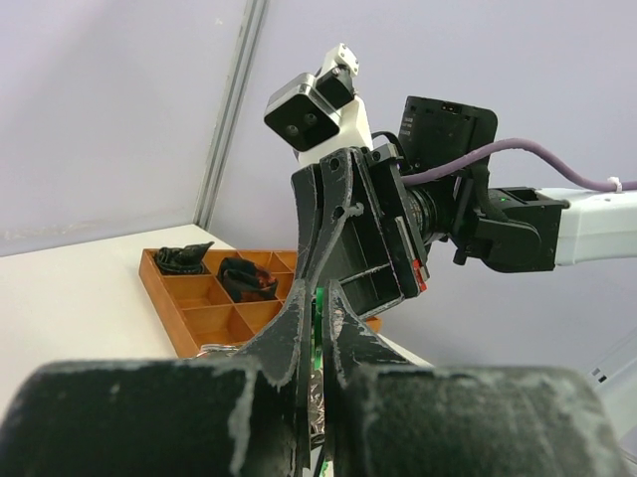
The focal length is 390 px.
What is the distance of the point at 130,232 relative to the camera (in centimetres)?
79.5

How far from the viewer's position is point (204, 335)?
1.864 ft

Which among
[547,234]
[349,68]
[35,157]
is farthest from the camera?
[35,157]

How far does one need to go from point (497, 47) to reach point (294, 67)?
1.286 feet

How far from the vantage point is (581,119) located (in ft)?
2.00

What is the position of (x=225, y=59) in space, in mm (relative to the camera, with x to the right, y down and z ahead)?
(-210, -378, 816)

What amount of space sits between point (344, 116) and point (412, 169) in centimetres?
6.9

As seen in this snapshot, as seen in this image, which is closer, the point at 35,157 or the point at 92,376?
the point at 92,376

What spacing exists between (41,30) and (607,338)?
3.194ft

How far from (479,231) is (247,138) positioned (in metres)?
0.70

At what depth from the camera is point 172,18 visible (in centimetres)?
67.1

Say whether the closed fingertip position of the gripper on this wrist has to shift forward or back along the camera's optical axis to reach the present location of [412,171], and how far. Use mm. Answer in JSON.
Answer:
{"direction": "forward", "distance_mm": 147}

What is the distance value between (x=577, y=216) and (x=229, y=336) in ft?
1.55

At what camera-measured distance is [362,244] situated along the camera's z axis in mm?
244

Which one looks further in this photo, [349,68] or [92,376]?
[349,68]

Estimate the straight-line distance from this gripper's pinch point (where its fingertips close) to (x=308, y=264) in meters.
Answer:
0.07

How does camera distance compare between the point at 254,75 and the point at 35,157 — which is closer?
the point at 35,157

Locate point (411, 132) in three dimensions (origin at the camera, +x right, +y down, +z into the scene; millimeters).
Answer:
(66, -80, 294)

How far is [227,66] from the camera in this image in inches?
32.69

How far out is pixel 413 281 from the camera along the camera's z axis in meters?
0.23

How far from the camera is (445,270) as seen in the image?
74.1cm

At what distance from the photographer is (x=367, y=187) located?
23.9 cm

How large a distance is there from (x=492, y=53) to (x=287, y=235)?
21.01 inches

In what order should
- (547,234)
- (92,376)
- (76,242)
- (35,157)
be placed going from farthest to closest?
(76,242)
(35,157)
(547,234)
(92,376)

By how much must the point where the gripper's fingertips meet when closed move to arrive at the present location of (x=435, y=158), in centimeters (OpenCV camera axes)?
(8.5, -7.9, 14.1)

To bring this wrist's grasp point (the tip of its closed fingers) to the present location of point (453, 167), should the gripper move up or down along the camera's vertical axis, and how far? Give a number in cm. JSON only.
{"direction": "up", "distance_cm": 6.9}

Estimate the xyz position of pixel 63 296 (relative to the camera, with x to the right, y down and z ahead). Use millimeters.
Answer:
(-371, 84, 546)
